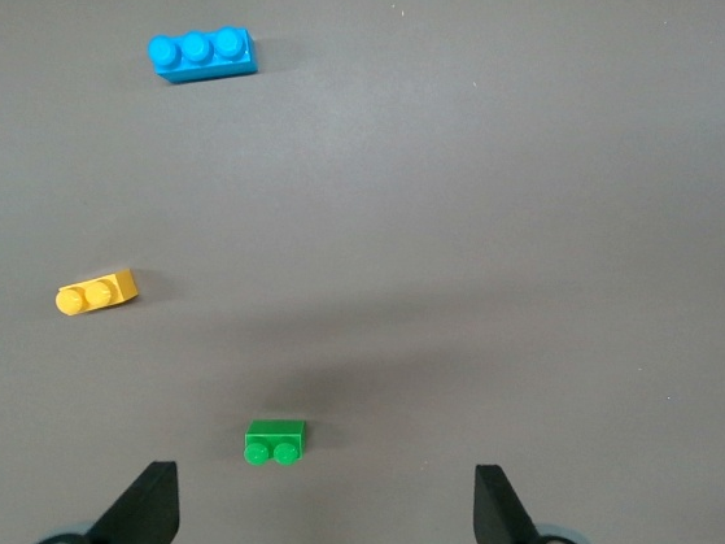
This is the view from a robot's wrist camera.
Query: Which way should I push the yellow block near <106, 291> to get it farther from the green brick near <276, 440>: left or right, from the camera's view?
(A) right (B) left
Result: B
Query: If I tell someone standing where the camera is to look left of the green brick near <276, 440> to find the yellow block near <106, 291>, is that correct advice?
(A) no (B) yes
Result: B
